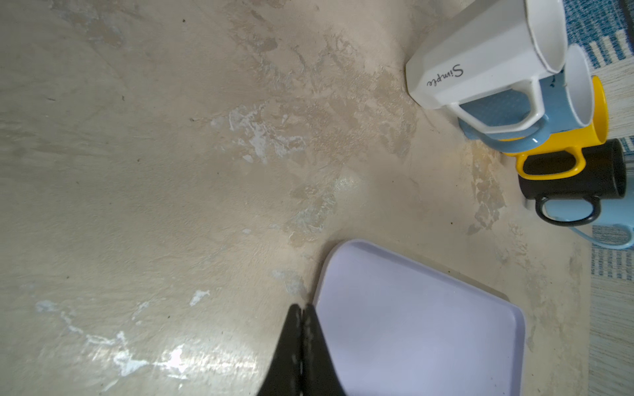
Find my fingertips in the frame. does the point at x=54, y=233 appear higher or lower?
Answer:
The point at x=54, y=233 is higher in the frame.
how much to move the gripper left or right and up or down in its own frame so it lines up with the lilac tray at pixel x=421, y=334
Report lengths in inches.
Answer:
To line the gripper up with the lilac tray at pixel x=421, y=334 in its own frame, it should move 5.0 inches right and 6.1 inches down.
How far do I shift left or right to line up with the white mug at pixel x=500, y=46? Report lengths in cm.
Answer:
The off-center distance of the white mug at pixel x=500, y=46 from the gripper centerline is 15.2 centimetres right.
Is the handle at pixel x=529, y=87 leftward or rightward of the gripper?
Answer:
The lateral correction needed for the handle at pixel x=529, y=87 is to the right.
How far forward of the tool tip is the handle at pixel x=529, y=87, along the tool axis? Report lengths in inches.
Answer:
Along the gripper's pointing direction, the handle at pixel x=529, y=87 lies ahead of the fingertips by 5.3 inches.
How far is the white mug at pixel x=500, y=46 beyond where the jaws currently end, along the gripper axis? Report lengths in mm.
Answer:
The remaining forward travel before the fingers are even with the white mug at pixel x=500, y=46 is 139 millimetres.
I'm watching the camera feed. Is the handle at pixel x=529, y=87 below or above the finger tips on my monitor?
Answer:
The handle at pixel x=529, y=87 appears above the finger tips in the image.
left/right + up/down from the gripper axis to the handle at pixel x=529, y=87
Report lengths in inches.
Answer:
The in-plane displacement from the gripper axis to the handle at pixel x=529, y=87 amounts to 7.2 inches right and 3.1 inches up.
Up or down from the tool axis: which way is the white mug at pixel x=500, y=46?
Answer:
For pointing at the white mug at pixel x=500, y=46, the required vertical shift in the gripper's own frame is up.
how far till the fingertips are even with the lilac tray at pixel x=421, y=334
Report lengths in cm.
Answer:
The forward offset of the lilac tray at pixel x=421, y=334 from the gripper's fingertips along the approach axis is 9.0 centimetres.
